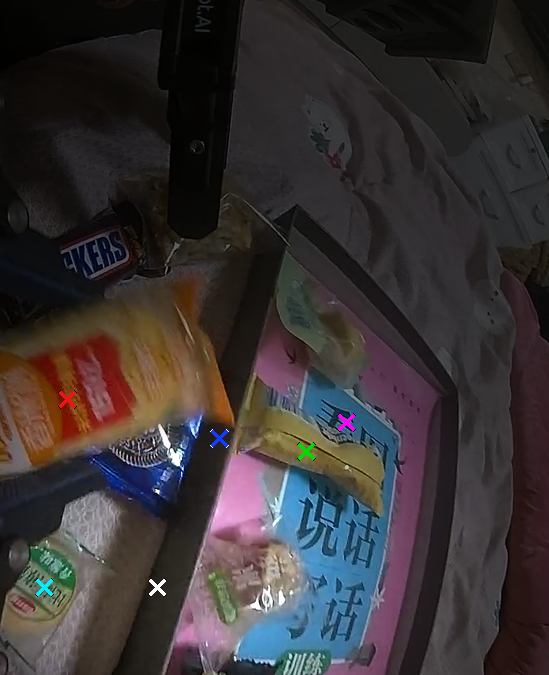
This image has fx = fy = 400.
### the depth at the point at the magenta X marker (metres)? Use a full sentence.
The distance from the camera to the point at the magenta X marker is 0.243 meters.

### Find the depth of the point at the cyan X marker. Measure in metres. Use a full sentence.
The point at the cyan X marker sits 0.087 meters from the camera.

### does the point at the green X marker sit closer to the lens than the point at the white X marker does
no

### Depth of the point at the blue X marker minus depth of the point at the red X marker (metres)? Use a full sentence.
The depth of the point at the blue X marker exceeds that of the point at the red X marker by 0.047 meters.

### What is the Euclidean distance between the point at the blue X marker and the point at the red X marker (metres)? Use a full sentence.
The real-world distance between the point at the blue X marker and the point at the red X marker is approximately 0.062 meters.

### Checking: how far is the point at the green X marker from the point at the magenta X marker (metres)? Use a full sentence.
A string stretched from the point at the green X marker to the point at the magenta X marker would measure 0.078 meters.

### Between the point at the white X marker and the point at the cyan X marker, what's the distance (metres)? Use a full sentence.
The Euclidean distance from the point at the white X marker to the point at the cyan X marker measures 0.044 meters.

